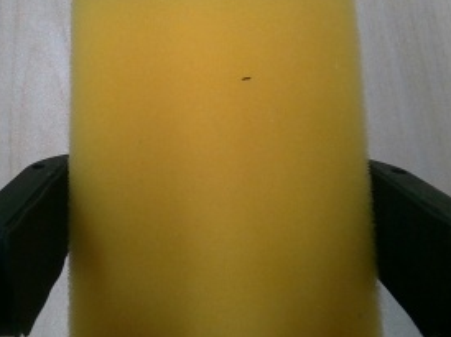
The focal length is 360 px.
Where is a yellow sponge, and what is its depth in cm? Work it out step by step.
Location: (221, 244)
Opposite edges: (71, 159), (364, 156)
Size in pixels = √((364 − 71)² + (159 − 156)²) = 293 px
Real size ≈ 6.5 cm
Distance = focal length × real size ÷ size in pixels = 360 × 6.5 ÷ 293 = 8.0 cm
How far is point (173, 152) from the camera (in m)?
0.07
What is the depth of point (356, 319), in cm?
7.5
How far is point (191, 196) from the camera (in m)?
0.07
